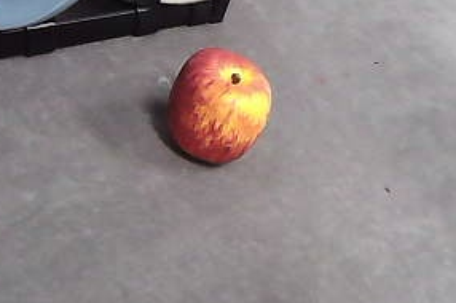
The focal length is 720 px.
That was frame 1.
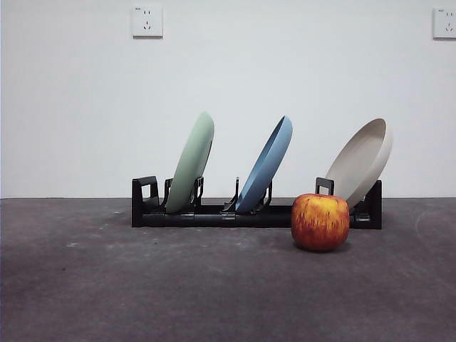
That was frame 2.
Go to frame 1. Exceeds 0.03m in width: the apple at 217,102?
yep
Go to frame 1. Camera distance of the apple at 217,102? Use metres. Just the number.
0.478
